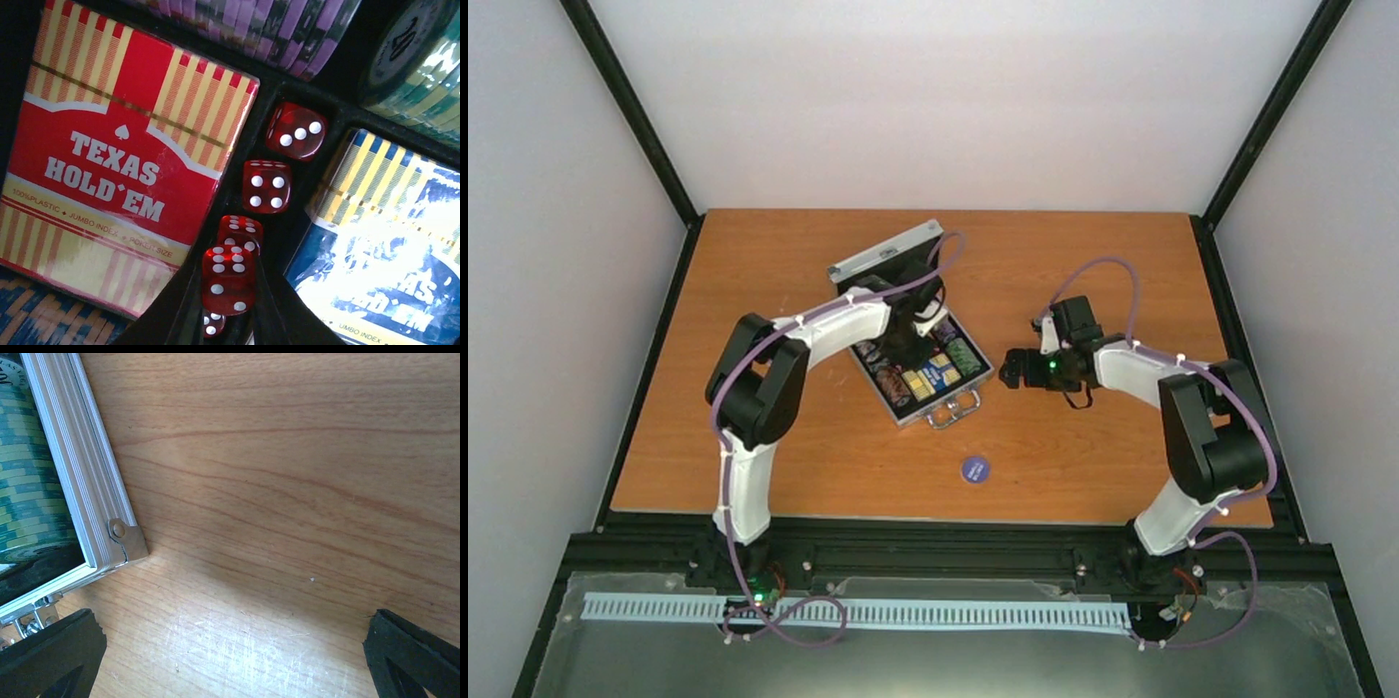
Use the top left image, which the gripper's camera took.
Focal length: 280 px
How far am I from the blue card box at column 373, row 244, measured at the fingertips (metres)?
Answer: approximately 0.048m
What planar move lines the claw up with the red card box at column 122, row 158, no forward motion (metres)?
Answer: left: 0.033m; up: 0.039m
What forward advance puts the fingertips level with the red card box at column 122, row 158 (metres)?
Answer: approximately 0.008m
